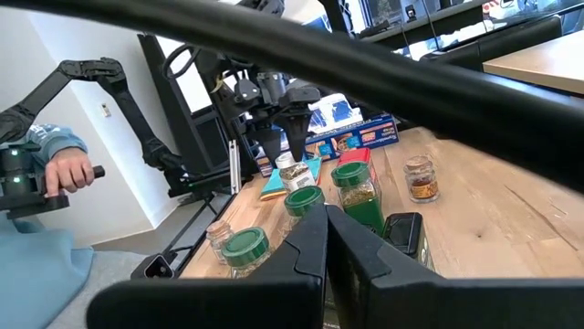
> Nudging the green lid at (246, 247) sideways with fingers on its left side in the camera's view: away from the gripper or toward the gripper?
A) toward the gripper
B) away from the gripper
A
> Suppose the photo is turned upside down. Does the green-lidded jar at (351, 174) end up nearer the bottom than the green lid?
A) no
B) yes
B
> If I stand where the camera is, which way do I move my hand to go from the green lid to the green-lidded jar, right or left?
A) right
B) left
A
